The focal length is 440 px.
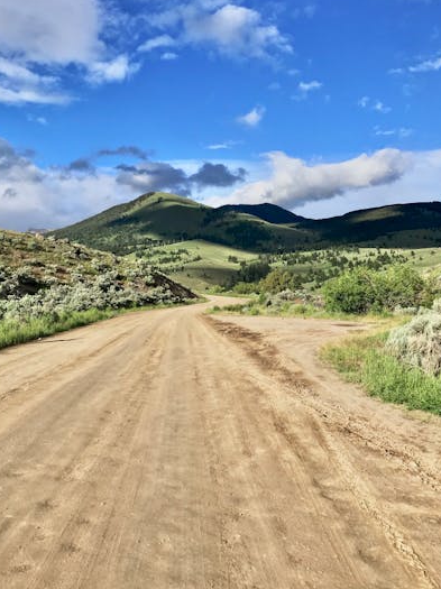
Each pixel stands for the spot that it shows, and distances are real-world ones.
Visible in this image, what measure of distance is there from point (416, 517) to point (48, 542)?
3.36 metres

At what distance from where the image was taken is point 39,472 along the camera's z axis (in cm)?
489

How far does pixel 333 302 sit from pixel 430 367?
84.7 ft

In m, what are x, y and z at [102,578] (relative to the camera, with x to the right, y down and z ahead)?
(-0.86, 2.06, 3.23)

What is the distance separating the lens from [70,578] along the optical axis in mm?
3204

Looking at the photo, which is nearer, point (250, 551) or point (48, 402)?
point (250, 551)

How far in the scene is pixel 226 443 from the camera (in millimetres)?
6114

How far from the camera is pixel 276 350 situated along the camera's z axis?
14143mm

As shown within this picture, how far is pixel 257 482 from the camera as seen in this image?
493cm

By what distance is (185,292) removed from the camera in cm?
6989

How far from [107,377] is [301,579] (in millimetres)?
7395

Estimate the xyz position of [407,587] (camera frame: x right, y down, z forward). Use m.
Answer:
(1.36, 2.13, 3.36)

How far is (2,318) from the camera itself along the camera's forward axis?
2237 cm

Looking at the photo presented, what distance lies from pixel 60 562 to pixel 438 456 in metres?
4.90

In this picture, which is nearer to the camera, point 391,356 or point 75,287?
point 391,356

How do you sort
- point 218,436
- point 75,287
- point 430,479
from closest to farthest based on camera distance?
point 430,479 < point 218,436 < point 75,287

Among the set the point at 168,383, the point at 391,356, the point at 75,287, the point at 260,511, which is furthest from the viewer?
the point at 75,287

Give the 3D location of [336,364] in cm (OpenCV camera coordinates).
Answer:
(304, 184, 1191)

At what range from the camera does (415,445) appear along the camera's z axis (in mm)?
6420

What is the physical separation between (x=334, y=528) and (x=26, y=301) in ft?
93.1

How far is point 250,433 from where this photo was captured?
658 cm

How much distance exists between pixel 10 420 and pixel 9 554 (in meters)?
3.62

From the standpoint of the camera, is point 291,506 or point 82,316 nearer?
point 291,506
